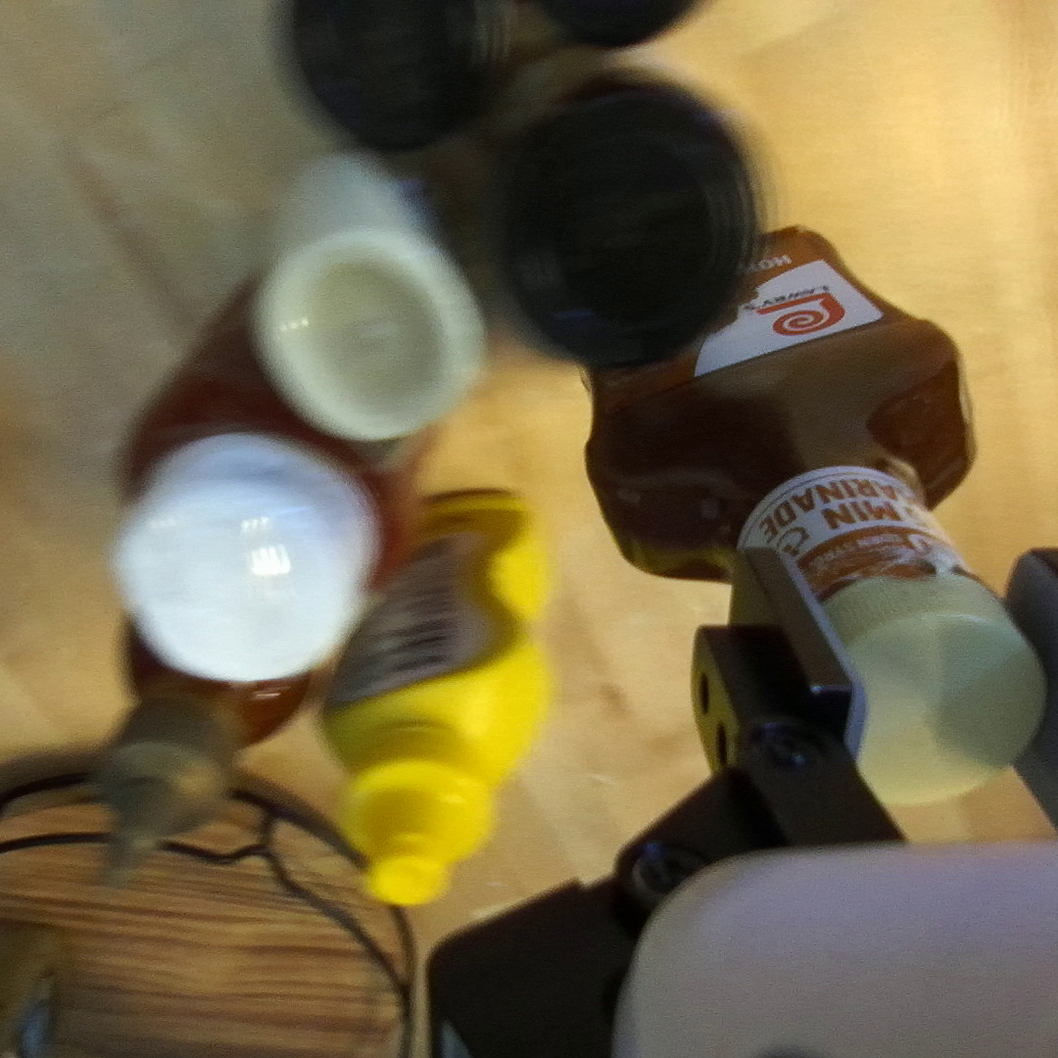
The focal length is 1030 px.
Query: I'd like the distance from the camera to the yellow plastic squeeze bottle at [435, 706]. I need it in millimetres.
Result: Looks like 279 mm.
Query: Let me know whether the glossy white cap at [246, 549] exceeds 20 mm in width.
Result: Yes.
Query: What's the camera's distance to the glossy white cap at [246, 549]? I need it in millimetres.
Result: Close to 213 mm.
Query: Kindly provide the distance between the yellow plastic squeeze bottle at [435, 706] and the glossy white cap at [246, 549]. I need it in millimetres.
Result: That's roughly 86 mm.
